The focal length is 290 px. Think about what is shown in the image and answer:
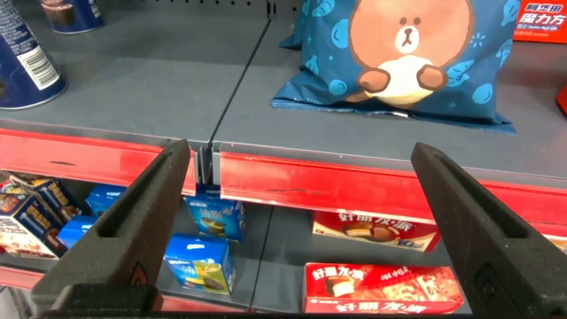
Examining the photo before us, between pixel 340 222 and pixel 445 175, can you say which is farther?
pixel 340 222

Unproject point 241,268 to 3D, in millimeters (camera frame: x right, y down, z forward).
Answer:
(-82, 225, 589)

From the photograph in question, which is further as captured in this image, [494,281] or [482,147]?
[482,147]

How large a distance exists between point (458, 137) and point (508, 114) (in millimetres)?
70

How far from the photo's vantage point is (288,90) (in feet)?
0.908

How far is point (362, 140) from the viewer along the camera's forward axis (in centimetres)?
23.9

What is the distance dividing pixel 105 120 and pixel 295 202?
19.3 cm

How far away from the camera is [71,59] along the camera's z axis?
14.26 inches

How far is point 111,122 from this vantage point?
0.268 metres

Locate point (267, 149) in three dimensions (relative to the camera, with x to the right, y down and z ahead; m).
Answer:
(-0.012, -0.008, 0.237)

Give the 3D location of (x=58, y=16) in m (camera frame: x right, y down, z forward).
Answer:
(-0.308, -0.196, 0.397)

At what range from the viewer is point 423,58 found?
218 mm

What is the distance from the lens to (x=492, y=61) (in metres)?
0.218

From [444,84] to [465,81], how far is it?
0.016 m

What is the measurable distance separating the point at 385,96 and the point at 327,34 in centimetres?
6.8

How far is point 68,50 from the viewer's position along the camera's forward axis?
383 millimetres

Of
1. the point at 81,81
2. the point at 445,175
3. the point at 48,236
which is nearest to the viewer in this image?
the point at 445,175

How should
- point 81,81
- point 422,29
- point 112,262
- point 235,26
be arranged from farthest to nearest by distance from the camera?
point 235,26 > point 81,81 > point 422,29 > point 112,262

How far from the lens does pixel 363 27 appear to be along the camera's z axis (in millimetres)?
217

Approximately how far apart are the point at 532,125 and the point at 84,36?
549 millimetres

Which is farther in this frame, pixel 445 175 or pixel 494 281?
pixel 445 175

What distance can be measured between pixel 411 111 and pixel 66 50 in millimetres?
431

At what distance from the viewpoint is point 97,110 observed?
28.3cm
